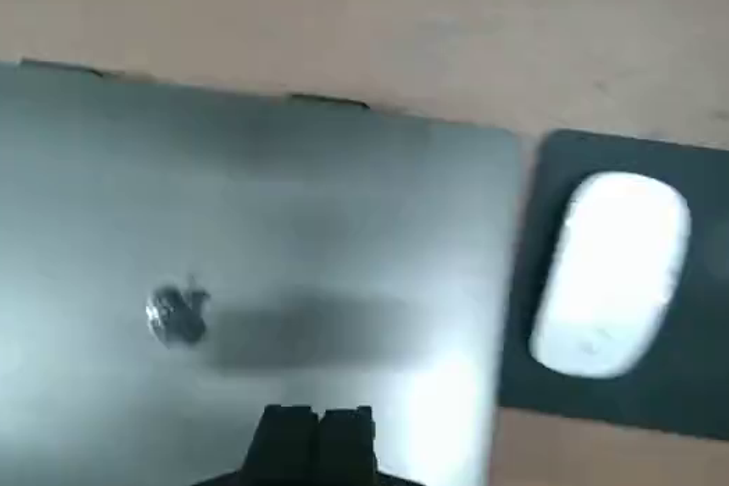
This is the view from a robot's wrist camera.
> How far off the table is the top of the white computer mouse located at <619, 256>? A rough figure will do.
It reaches 26 mm.
